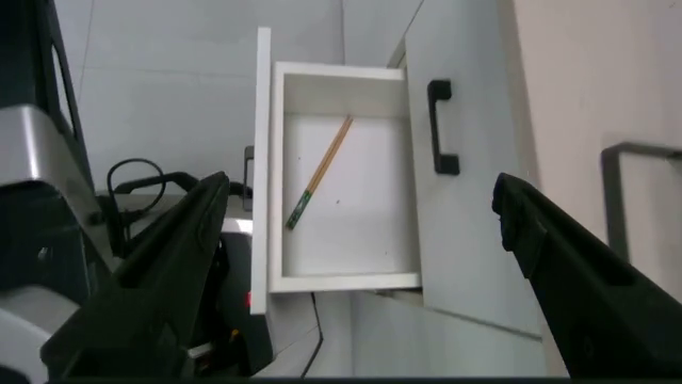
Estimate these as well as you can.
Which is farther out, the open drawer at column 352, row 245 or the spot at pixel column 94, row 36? The spot at pixel column 94, row 36 is the farther one.
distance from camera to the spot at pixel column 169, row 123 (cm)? Its depth is about 102.9 centimetres.
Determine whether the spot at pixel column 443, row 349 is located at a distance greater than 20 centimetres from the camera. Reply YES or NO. YES
